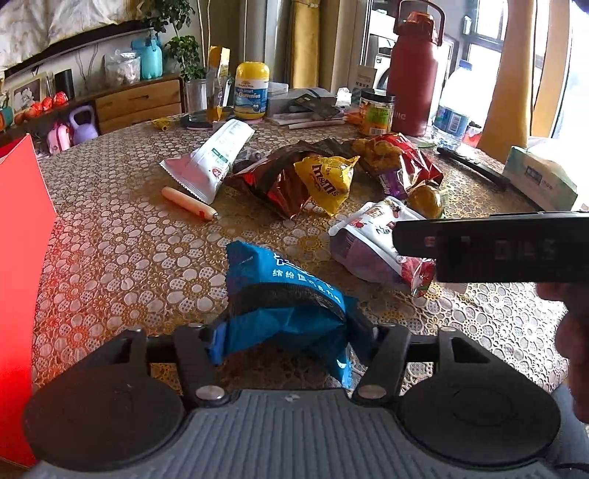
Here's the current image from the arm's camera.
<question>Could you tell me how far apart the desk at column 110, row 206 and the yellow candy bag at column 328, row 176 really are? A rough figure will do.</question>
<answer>That's roughly 23 centimetres.</answer>
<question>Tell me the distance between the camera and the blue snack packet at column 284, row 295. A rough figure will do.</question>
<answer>It's roughly 12 centimetres from the lens.</answer>
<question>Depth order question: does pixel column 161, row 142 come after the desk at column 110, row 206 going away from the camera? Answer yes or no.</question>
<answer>yes</answer>
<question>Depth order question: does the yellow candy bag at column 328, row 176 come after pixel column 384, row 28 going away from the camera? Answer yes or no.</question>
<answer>no</answer>
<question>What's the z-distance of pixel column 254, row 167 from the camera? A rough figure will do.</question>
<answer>Close to 26 centimetres.</answer>
